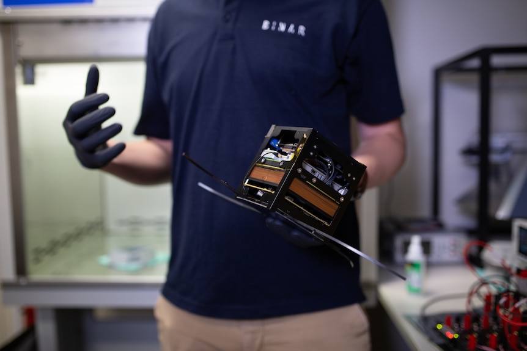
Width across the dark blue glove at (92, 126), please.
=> roughly 0.1 m
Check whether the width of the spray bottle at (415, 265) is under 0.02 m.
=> no
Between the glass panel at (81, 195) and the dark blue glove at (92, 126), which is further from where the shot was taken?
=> the glass panel
